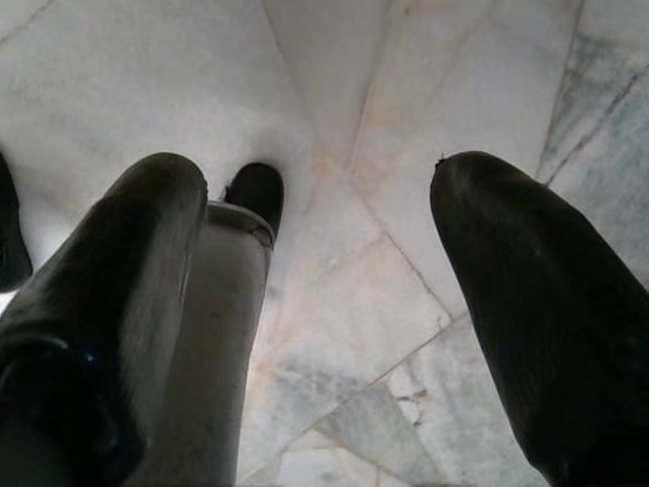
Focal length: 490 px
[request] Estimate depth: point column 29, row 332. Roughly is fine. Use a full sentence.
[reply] From the lens, point column 29, row 332 is about 3in away.
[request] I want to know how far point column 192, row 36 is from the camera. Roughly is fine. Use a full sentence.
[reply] From the look of it, point column 192, row 36 is 22in from the camera.
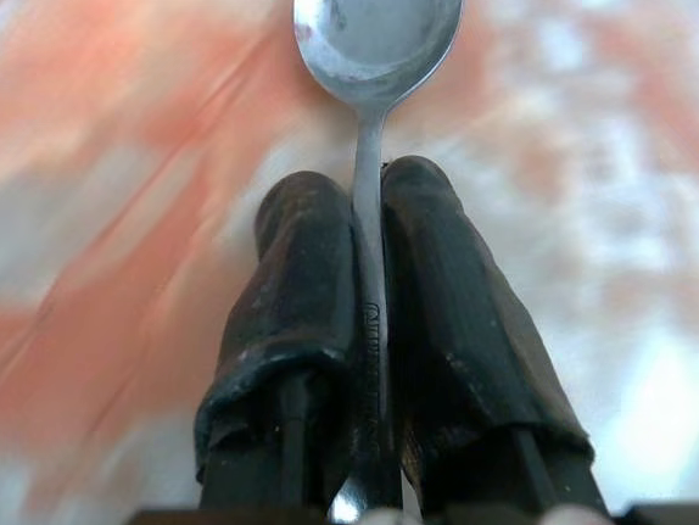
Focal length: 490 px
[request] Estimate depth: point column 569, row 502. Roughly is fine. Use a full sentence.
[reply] From the lens, point column 569, row 502 is about 3in away.
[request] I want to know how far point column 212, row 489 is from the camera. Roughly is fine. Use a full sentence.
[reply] From the look of it, point column 212, row 489 is 3in from the camera.
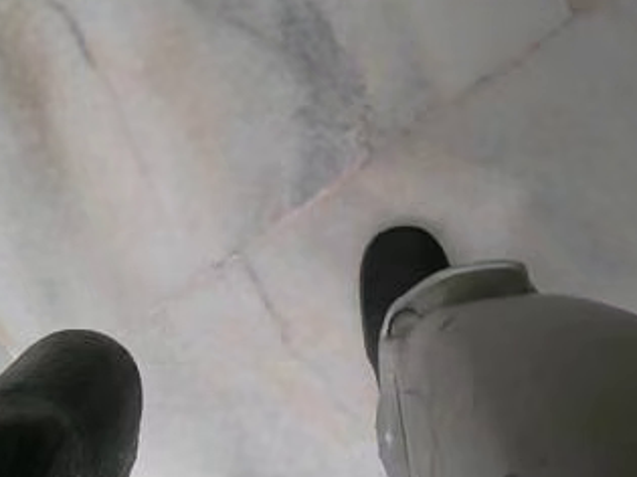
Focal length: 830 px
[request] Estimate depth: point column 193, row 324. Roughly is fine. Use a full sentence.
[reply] From the lens, point column 193, row 324 is about 24in away.
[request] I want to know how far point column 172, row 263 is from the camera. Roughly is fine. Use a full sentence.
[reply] From the look of it, point column 172, row 263 is 24in from the camera.
